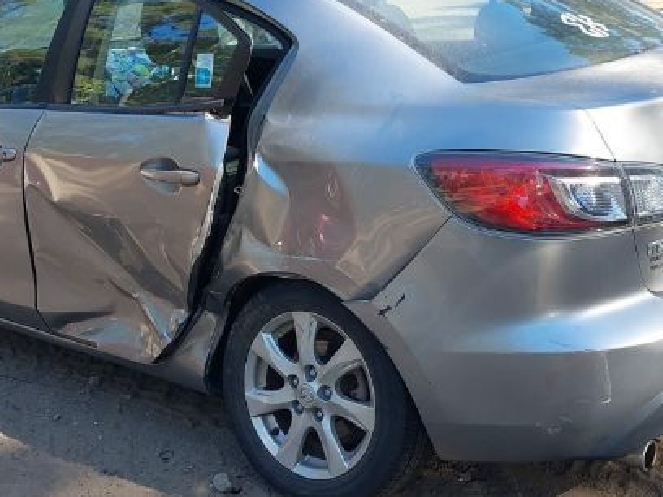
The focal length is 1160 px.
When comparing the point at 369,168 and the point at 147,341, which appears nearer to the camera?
the point at 369,168

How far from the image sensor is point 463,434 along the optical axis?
3154 millimetres

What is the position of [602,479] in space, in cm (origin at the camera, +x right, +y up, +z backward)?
(85, -73, -367)

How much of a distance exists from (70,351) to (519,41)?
2.20 metres

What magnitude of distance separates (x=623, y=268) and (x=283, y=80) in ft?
3.80

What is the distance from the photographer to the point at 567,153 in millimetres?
2943

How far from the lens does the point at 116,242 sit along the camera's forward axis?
381 centimetres

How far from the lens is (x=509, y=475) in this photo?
12.2 feet

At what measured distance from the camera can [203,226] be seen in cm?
356

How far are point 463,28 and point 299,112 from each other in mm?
607

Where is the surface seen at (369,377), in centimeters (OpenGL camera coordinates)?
(11, -37, -329)

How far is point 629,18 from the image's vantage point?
4031 mm

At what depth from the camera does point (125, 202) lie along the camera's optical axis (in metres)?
3.75

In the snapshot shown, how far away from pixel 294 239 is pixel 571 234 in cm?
81

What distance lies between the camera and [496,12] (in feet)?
12.3

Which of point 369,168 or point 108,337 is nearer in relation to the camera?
point 369,168

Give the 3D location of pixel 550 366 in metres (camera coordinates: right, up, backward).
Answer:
(0.56, -0.30, -2.97)

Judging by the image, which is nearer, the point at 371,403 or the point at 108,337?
the point at 371,403

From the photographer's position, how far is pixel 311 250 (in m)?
3.29

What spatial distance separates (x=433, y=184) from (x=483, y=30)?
31.2 inches

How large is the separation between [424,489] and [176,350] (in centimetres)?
92
